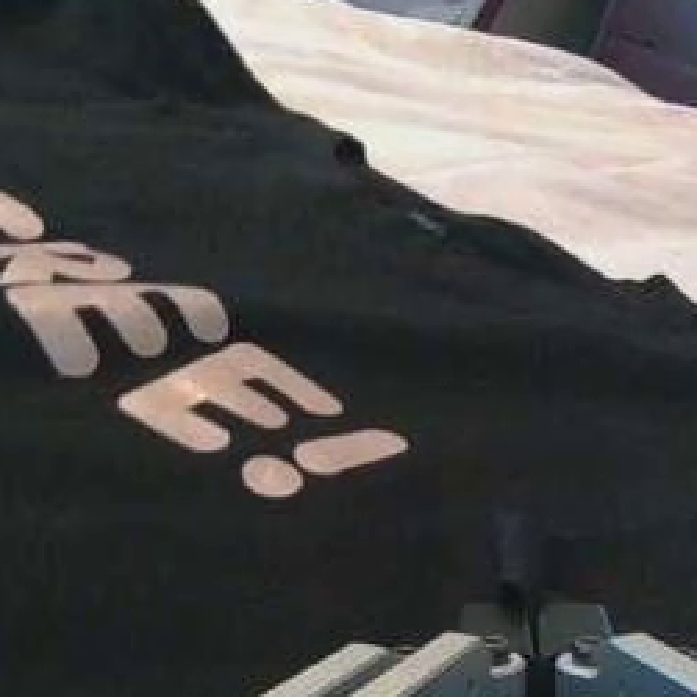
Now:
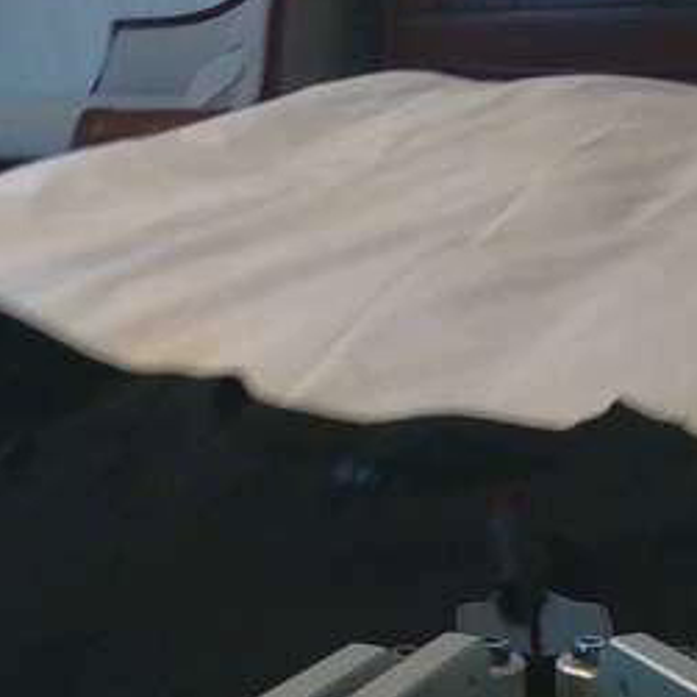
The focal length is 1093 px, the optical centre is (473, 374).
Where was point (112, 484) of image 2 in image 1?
[232, 154]
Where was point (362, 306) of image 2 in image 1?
[482, 160]
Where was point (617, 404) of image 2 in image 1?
[661, 280]
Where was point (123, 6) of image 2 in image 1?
out of view
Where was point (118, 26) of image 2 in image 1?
out of view
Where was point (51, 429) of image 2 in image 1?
[199, 107]
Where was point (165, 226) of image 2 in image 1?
[341, 58]
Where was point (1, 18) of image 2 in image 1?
out of view
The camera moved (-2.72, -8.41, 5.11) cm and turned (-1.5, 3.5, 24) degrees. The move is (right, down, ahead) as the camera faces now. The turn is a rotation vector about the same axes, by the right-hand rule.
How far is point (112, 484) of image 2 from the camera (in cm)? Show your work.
Match in image 1: (232, 154)
Lens distortion: small
Without the rotation = (232, 154) rotated by (1.5, -3.5, -24) degrees = (85, 255)
Parallax in y = 255 - 484 = -229 px
Pixels from centre = 255 - 374 = -119 px
Depth = (focal length * move down - pixels from centre * move ahead) / parallax = (1093 * (-8.41) - (-119) * 5.11) / (-229) = (-9192.13 - (-608.09)) / (-229) = -8584.04 / (-229) = 37.5 cm
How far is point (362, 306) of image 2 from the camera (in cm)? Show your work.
Match in image 1: (482, 160)
Lens distortion: small
Without the rotation = (482, 160) rotated by (1.5, -3.5, -24) degrees = (322, 159)
Parallax in y = 159 - 306 = -147 px
Pixels from centre = 159 - 374 = -215 px
Depth = (focal length * move down - pixels from centre * move ahead) / parallax = (1093 * (-8.41) - (-215) * 5.11) / (-147) = (-9192.13 - (-1098.65)) / (-147) = -8093.48 / (-147) = 55.1 cm
